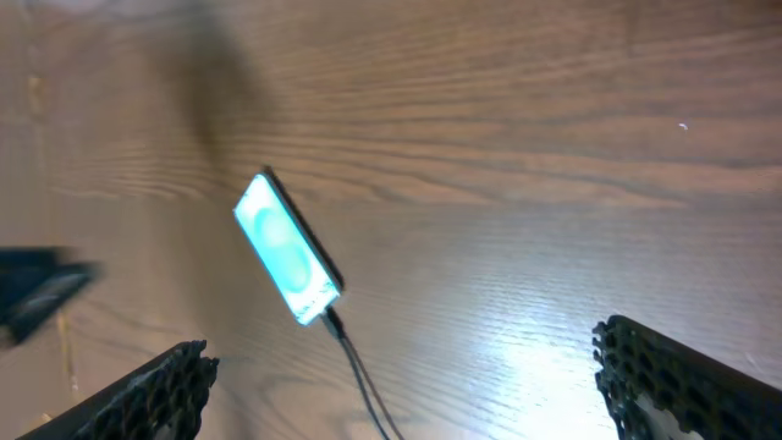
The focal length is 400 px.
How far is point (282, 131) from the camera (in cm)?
37.7
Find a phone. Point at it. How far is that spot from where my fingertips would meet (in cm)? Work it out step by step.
Where the fingertips would meet: at (386, 363), depth ≈ 9.5 cm
Phone: at (306, 275), depth ≈ 37.1 cm
Ahead = object depth - fingertip depth = 37.1 - 9.5 = 27.6 cm
Right of the fingertips ≈ -7.6 cm
Down from the fingertips ≈ 1.9 cm
Total distance = √(ahead² + right² + down²) = √(27.6² + (-7.6)² + 1.9²) = 28.7 cm
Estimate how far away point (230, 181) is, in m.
0.430
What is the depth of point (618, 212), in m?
0.232
